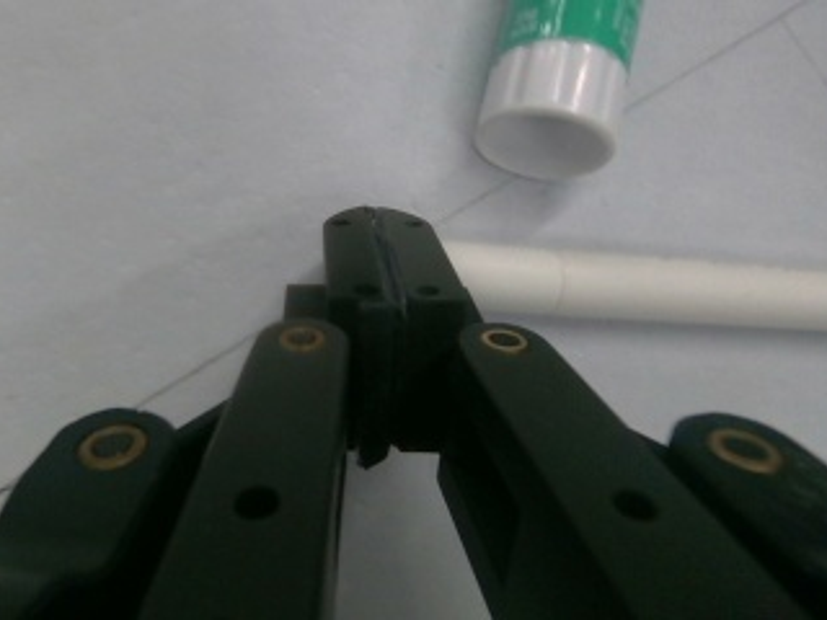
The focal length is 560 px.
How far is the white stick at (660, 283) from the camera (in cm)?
10.8
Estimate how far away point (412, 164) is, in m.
0.114
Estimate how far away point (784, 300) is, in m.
0.110
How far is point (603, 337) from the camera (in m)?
0.114
